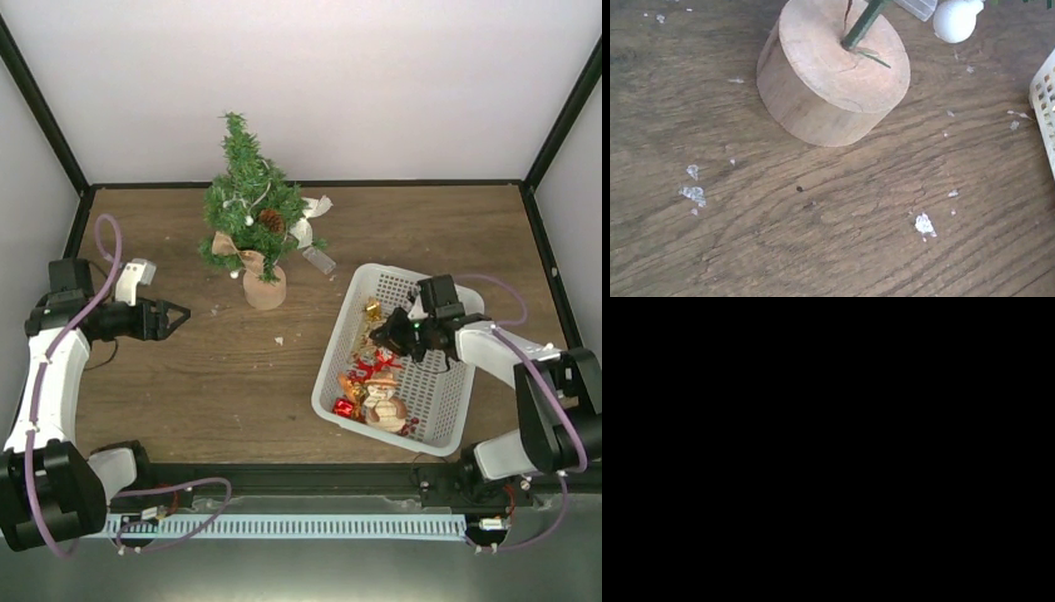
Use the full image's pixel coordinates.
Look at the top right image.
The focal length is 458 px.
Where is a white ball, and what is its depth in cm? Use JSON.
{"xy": [956, 18], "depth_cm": 16.2}
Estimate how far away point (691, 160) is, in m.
0.270
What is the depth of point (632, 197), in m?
0.247
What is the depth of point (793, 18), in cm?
27.6
